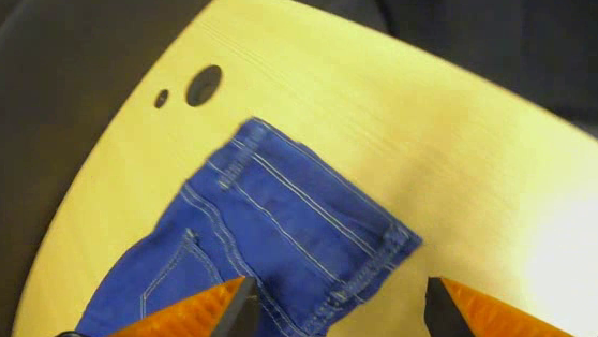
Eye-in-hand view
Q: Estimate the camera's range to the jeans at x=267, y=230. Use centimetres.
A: 24.2 centimetres.
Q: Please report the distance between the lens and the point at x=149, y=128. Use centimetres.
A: 37.7 centimetres.
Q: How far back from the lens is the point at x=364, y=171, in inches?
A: 9.1 inches.
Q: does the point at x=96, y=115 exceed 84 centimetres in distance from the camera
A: No.
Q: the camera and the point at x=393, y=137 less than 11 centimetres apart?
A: No.
